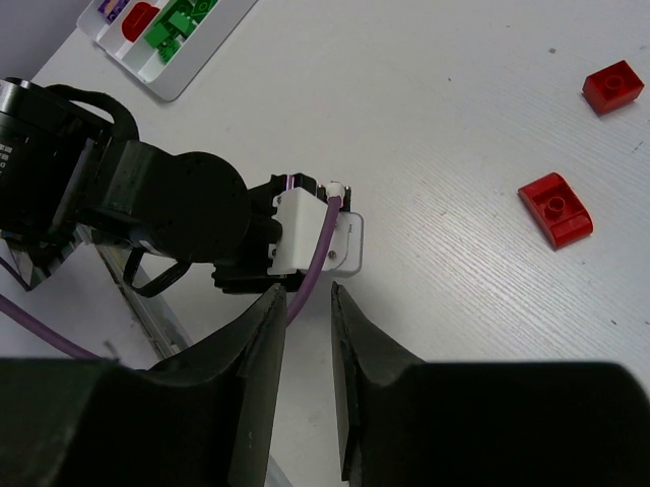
the depth at point (311, 224)?
Answer: Along the camera's viewing axis, point (311, 224) is 25.2 centimetres out.
What depth does the camera see point (534, 50) at?
Answer: Along the camera's viewing axis, point (534, 50) is 39.9 centimetres out.
What is the distance between the camera and point (566, 76)?
Answer: Point (566, 76) is at a depth of 38.1 centimetres.
Give the depth of point (526, 151) relative to the camera.
Answer: The depth of point (526, 151) is 37.5 centimetres.
hey which is further back, point (147, 52) or point (235, 154)
Answer: In this photo, of point (147, 52) and point (235, 154), the more distant one is point (147, 52).
What's the distance to point (239, 333) from the camera position?
Answer: The estimated depth of point (239, 333) from the camera is 9.9 centimetres.
Please give distance of point (147, 52) from point (534, 50).
Answer: The distance from point (147, 52) to point (534, 50) is 53.2 centimetres.
